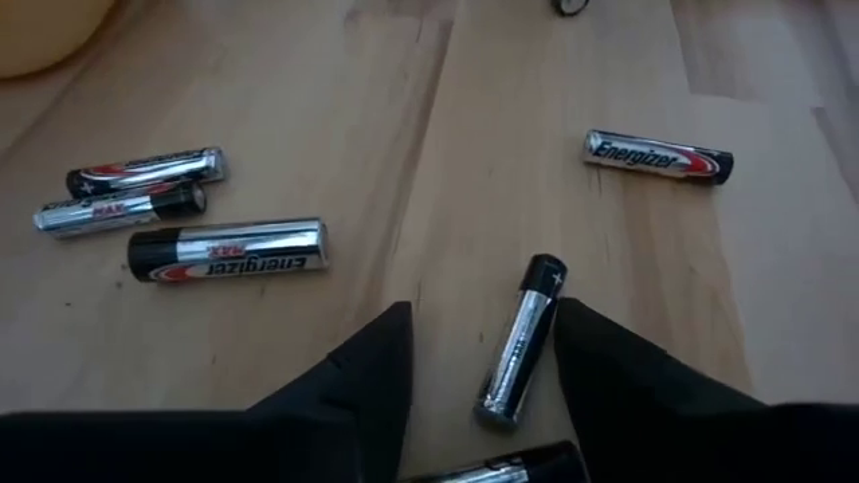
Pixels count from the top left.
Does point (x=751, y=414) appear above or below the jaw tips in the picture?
Point (x=751, y=414) appears below the jaw tips in the picture.
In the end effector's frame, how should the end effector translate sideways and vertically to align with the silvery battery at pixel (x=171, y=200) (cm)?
In the tool frame, pointing the fingers straight at the silvery battery at pixel (x=171, y=200) calls for a shift of 8.6 cm left and 2.3 cm up.
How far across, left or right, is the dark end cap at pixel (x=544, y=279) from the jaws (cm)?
Roughly 1.8 cm right for the dark end cap at pixel (x=544, y=279).
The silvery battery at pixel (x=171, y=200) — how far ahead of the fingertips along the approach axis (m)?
It's 0.026 m.
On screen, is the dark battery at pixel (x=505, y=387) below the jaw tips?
Yes.
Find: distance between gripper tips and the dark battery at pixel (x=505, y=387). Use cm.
1.8 cm from the fingertips.
